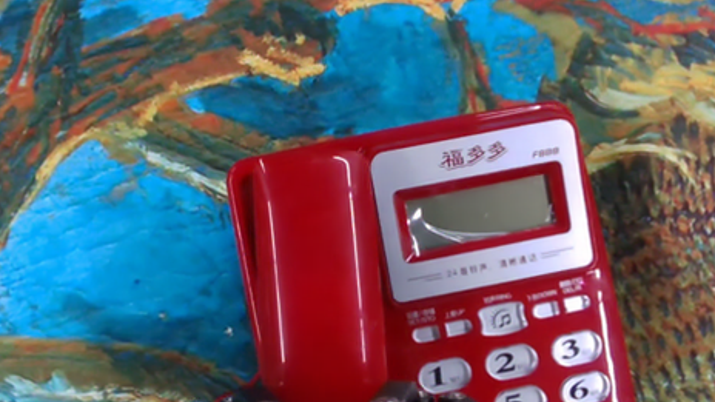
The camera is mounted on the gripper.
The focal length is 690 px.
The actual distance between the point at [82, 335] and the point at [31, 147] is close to 10.4 centimeters.
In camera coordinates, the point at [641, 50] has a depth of 38.4 centimeters.
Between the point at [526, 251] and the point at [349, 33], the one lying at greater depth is the point at [349, 33].
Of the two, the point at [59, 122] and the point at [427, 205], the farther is the point at [59, 122].
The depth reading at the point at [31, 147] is 36.5 centimeters.
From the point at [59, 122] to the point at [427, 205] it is 20.5 centimeters.
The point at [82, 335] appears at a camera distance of 34.8 centimeters.
